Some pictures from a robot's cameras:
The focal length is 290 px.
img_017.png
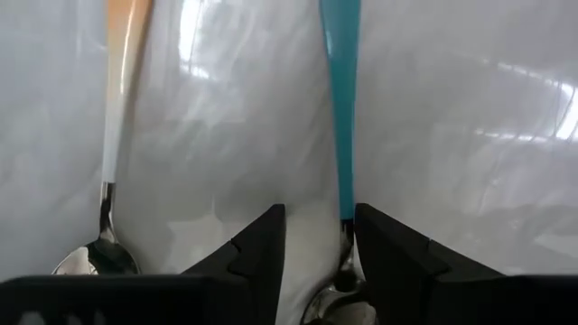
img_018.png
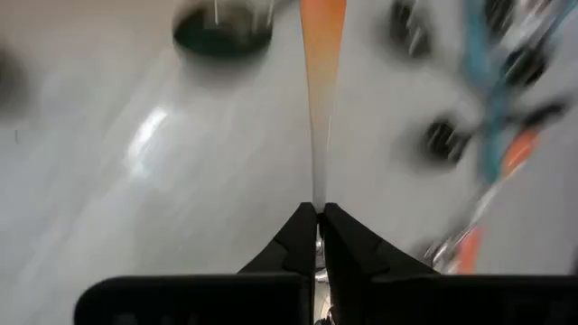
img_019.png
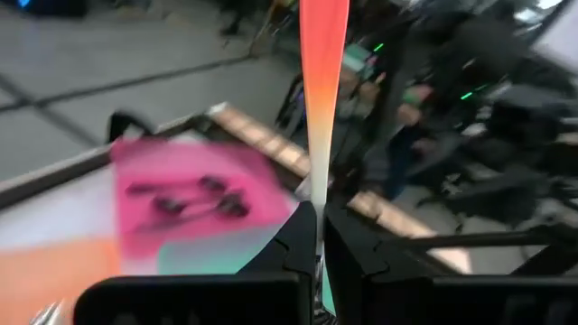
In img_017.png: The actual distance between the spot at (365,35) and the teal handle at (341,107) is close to 2.4 cm.
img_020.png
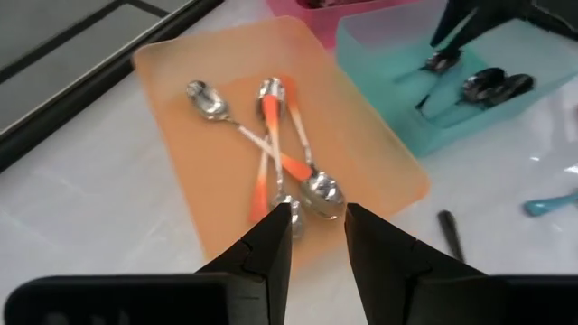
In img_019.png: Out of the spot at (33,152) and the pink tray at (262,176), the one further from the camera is the spot at (33,152).
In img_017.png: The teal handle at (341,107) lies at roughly 9.8 cm from the camera.
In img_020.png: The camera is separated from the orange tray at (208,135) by 31.5 cm.
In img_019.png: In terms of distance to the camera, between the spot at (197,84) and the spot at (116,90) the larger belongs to the spot at (197,84).
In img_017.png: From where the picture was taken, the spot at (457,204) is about 10.7 cm away.
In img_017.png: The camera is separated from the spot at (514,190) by 10.7 cm.
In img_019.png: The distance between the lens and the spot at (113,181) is 45.9 cm.
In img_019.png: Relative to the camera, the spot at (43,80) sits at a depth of 185.5 cm.
